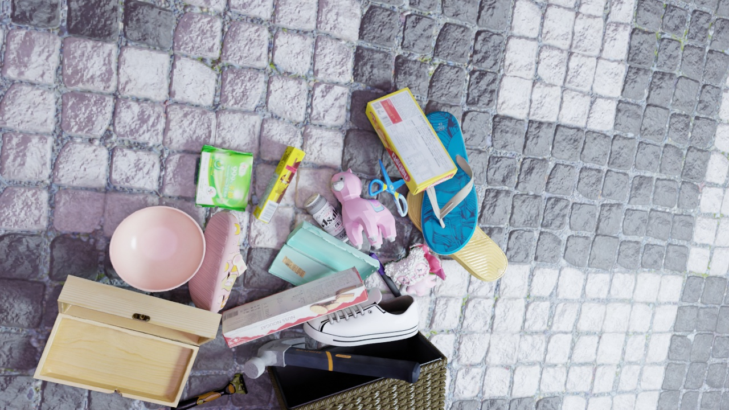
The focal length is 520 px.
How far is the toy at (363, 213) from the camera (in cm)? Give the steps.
Edge pixels: (348, 168), (378, 248)
Physical span parallel to the image plane ≈ 16.8 cm
Span in pixels = √((378 − 348)² + (248 − 168)²) = 85 px
Depth = focal length × physical span / span in pixels = 520 × 16.8 / 85 = 102.8 cm
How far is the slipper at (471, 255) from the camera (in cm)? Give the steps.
Edge pixels: (407, 194), (504, 273)
Physical span parallel to the image plane ≈ 26.5 cm
Span in pixels = √((504 − 407)² + (273 − 194)²) = 125 px
Depth = focal length × physical span / span in pixels = 520 × 26.5 / 125 = 110.2 cm
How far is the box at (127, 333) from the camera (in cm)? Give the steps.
Edge pixels: (58, 295), (216, 336)
Physical span parallel to the image plane ≈ 28.6 cm
Span in pixels = √((216 − 58)² + (336 − 295)²) = 163 px
Depth = focal length × physical span / span in pixels = 520 × 28.6 / 163 = 91.2 cm
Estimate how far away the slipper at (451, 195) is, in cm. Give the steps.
Edge pixels: (453, 115), (445, 255)
Physical span parallel to the image plane ≈ 28.2 cm
Span in pixels = √((453 − 445)² + (255 − 115)²) = 140 px
Depth = focal length × physical span / span in pixels = 520 × 28.2 / 140 = 104.7 cm
